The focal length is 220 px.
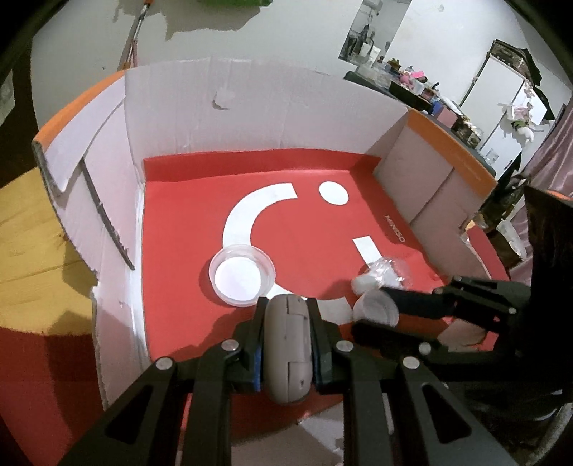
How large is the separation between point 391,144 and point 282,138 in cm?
13.7

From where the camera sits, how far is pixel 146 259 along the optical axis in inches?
5.21

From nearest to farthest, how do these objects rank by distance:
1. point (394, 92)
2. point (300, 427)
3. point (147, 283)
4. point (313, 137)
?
point (300, 427), point (147, 283), point (313, 137), point (394, 92)

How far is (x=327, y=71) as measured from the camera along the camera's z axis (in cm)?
88.6

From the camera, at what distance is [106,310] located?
7.4 centimetres

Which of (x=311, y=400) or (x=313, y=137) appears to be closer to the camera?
(x=311, y=400)

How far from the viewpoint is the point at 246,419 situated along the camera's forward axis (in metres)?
0.10

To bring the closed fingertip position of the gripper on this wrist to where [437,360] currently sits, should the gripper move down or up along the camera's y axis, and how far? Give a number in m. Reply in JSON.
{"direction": "down", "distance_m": 0.020}

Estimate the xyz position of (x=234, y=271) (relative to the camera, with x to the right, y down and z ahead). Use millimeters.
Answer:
(-34, 15, 142)

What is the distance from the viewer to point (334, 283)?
159 mm

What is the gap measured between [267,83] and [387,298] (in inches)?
7.16

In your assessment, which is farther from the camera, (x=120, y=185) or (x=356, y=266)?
(x=356, y=266)

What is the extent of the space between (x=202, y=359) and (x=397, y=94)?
3.879 ft

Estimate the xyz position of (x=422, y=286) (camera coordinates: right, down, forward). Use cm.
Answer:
(12.9, 3.6, 17.7)

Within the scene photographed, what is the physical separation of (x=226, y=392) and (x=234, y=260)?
0.10m

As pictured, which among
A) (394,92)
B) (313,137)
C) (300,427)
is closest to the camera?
(300,427)

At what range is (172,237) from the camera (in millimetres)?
147

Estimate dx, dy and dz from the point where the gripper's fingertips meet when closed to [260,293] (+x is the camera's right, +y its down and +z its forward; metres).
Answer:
(-0.016, -0.006, 0.007)

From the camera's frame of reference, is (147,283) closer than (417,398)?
No

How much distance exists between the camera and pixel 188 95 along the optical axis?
125 millimetres

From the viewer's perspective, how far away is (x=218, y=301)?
0.13m

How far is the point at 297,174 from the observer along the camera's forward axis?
0.710 feet

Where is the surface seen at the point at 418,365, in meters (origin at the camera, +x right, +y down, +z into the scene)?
(0.049, 0.043, 0.062)

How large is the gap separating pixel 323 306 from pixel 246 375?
0.09m

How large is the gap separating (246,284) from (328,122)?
0.16 m

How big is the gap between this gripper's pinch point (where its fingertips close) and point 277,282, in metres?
0.02

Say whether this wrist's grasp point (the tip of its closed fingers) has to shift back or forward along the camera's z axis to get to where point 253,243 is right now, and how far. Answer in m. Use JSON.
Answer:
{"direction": "forward", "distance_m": 0.030}
